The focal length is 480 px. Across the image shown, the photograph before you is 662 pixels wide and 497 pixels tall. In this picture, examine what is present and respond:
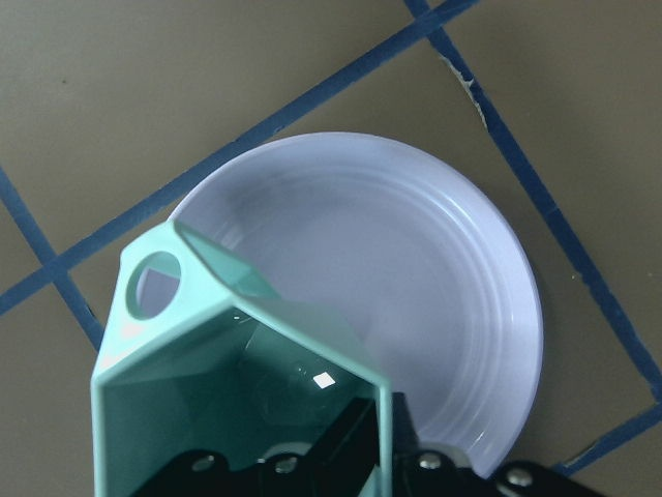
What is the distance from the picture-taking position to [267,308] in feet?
0.45

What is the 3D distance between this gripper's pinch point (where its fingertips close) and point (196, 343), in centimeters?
6.7

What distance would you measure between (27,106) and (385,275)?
21.4cm

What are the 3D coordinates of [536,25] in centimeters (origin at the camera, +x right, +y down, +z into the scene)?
(10.5, -11.6, 24.7)

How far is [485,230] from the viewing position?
0.771ft

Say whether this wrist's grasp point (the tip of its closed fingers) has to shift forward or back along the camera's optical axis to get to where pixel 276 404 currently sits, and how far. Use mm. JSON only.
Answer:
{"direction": "forward", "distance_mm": 61}

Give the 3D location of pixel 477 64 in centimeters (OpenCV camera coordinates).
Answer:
(7.5, -9.6, 24.9)

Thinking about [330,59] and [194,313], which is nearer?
[194,313]

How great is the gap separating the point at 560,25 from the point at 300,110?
0.14m

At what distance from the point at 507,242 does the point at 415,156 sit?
60 millimetres

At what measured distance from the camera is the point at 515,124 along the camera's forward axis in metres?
0.25

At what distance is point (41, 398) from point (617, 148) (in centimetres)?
33.8

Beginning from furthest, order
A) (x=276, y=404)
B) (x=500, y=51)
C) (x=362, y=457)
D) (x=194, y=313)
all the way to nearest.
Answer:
(x=500, y=51) > (x=276, y=404) > (x=194, y=313) > (x=362, y=457)

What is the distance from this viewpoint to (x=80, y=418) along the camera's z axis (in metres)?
0.27

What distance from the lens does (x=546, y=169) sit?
9.85 inches

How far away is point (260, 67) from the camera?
9.98 inches

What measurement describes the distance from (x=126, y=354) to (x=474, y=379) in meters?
0.17

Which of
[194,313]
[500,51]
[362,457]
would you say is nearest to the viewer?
[362,457]

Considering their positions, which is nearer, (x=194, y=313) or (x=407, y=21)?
(x=194, y=313)

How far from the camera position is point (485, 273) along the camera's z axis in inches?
9.53

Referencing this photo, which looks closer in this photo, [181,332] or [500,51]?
[181,332]

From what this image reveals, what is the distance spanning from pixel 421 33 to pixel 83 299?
23.1 cm

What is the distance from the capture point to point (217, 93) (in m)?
0.26

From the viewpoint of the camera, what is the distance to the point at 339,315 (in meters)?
0.25

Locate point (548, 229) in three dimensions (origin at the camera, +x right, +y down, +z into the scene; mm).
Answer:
(113, -11, 251)

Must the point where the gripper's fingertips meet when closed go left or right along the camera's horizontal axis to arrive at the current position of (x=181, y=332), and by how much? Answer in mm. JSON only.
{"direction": "left", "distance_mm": 58}

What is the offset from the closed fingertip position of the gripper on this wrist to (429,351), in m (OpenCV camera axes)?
(0.038, -0.004, 0.093)
